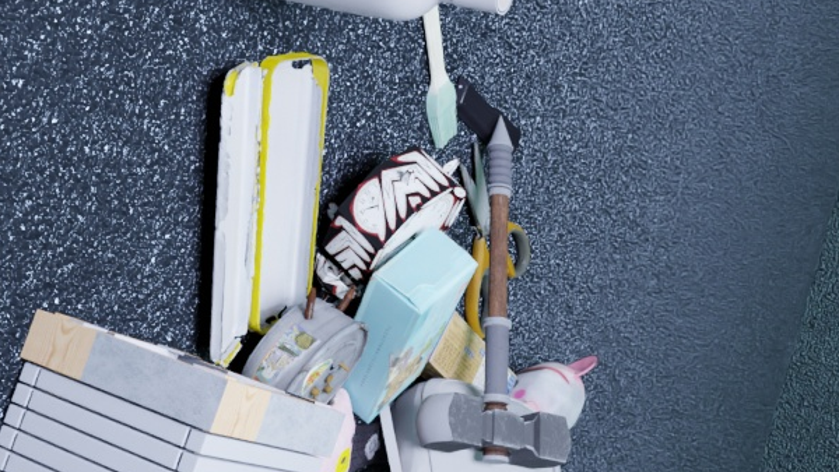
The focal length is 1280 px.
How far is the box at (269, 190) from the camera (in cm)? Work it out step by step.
Edges: (249, 63), (228, 366)
Real size parallel to the image plane ≈ 21.3 cm
Size in pixels = √((249 - 228)² + (366 - 63)²) = 304 px
Depth = focal length · real size / size in pixels = 1280 · 21.3 / 304 = 89.7 cm
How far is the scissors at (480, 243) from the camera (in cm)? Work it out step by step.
Edges: (480, 144), (478, 338)
Real size parallel to the image plane ≈ 19.0 cm
Size in pixels = √((480 - 478)² + (338 - 144)²) = 194 px
Depth = focal length · real size / size in pixels = 1280 · 19.0 / 194 = 125.4 cm
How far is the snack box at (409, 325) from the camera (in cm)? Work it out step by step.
Edges: (445, 233), (353, 412)
Real size parallel to the image plane ≈ 16.3 cm
Size in pixels = √((445 - 353)² + (412 - 233)²) = 201 px
Depth = focal length · real size / size in pixels = 1280 · 16.3 / 201 = 103.8 cm
